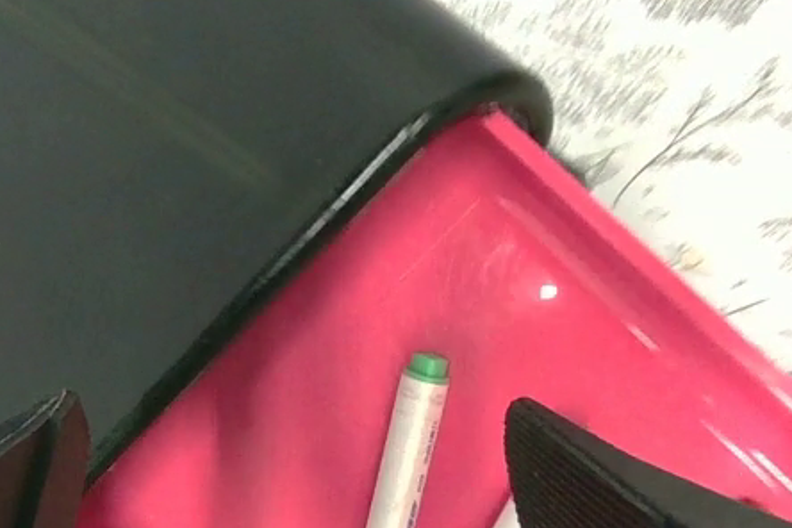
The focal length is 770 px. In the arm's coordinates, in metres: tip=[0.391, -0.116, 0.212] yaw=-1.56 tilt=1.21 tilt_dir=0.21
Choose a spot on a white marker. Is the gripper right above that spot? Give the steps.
White marker: pixel (423, 382)
Where the gripper would land: (415, 443)
Error right in the picture ≈ 0.004 m
Error up in the picture ≈ 0.016 m
Picture right, in the arm's axes = (cos(yaw), sin(yaw)) = (cos(-1.56), sin(-1.56)) = (0.011, -1.000)
Picture up, in the arm's axes = (-sin(yaw), cos(yaw)) = (1.000, 0.011)
Move = error right * picture right + error up * picture up = 0.004 * (0.011, -1.000) + 0.016 * (1.000, 0.011) = (0.016, -0.004) m
Target = tip + move = (0.391, -0.116) + (0.016, -0.004) = (0.407, -0.120) m
Length of the move = sqrt(0.016^2 + (-0.004)^2) = 0.016 m
Lined up (within 0.02 m)? 0.016 < 0.02, so yes
